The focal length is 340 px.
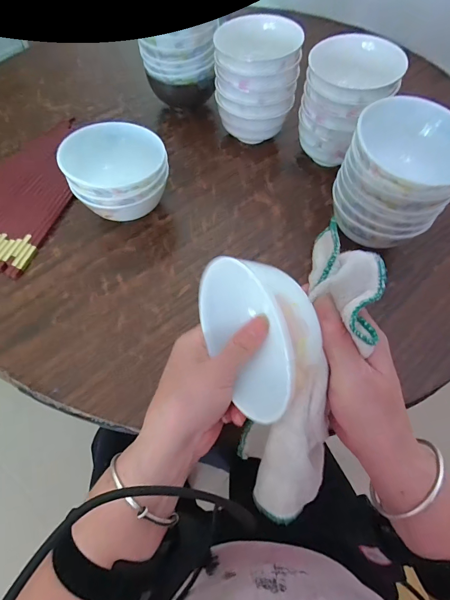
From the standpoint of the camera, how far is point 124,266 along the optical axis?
38.6cm

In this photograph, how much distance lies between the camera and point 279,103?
1.405 feet

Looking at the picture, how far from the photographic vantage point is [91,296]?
1.199ft

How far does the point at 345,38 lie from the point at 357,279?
0.327 m

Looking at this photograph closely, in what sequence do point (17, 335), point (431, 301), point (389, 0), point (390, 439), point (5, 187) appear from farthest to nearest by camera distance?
point (389, 0) → point (5, 187) → point (431, 301) → point (17, 335) → point (390, 439)

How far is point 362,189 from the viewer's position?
1.072ft

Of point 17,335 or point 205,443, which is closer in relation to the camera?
point 205,443

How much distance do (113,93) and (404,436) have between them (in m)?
0.623

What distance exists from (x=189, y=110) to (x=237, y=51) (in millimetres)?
162

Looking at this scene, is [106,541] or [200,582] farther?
[200,582]

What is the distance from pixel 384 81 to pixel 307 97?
8.5 centimetres

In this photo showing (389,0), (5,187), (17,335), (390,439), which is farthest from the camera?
(389,0)

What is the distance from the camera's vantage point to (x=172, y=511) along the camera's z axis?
0.253 meters

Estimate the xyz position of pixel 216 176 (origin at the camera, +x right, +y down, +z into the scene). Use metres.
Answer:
(-0.012, -0.167, 0.458)

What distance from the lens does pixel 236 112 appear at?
1.436ft

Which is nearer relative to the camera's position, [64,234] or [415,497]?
[415,497]

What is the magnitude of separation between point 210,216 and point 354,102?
20.4 cm

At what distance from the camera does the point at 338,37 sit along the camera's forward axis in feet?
1.270

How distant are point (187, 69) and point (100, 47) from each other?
0.302 metres

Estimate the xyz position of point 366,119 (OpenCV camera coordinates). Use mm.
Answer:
(135, -172, 322)

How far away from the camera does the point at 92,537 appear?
227 mm

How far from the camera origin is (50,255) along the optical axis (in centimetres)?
39.3

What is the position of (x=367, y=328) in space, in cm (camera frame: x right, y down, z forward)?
(9.7, 2.0, 22.9)
